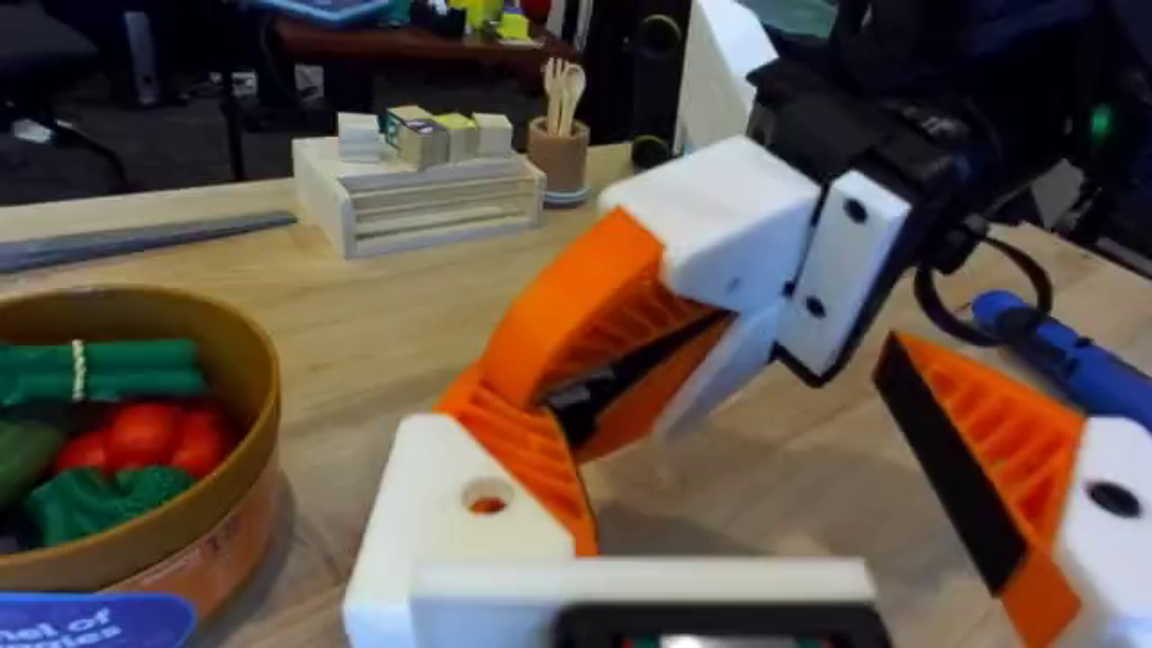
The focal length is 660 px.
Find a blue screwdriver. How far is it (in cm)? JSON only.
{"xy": [1064, 351], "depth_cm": 53.2}
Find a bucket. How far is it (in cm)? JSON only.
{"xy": [252, 389], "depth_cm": 29.2}
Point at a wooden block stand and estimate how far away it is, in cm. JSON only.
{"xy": [423, 189], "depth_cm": 53.5}
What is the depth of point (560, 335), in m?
0.15
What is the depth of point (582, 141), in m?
0.62
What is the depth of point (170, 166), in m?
2.35
